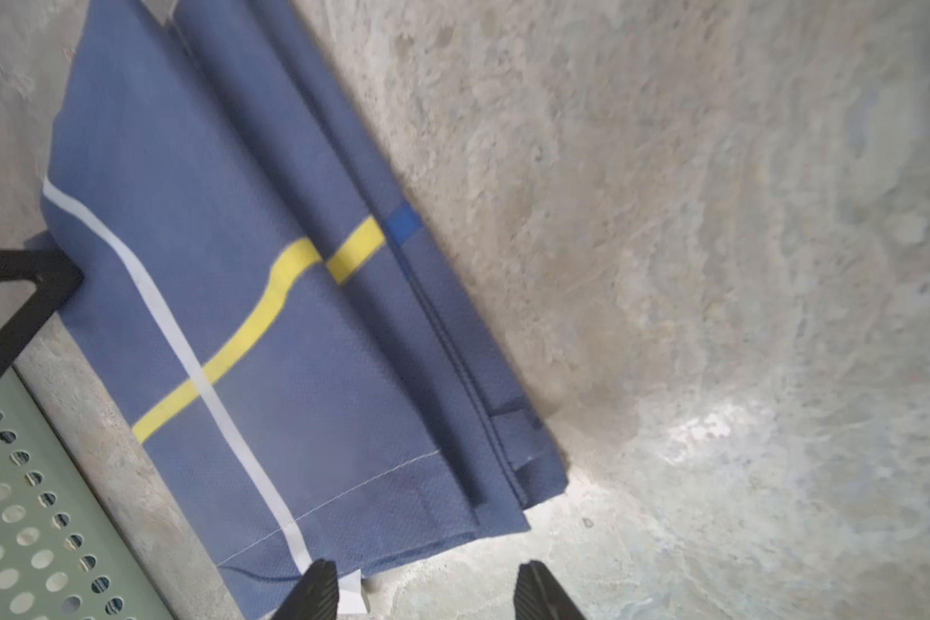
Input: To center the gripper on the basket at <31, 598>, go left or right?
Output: The side of the gripper that the basket at <31, 598> is on is the left.
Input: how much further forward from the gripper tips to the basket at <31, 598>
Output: The fingertips would draw even with the basket at <31, 598> after a forward move of 2.8in.
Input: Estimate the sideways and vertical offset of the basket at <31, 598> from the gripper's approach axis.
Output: The alignment correction needed for the basket at <31, 598> in the end effector's frame is 9.0in to the left and 5.0in down.
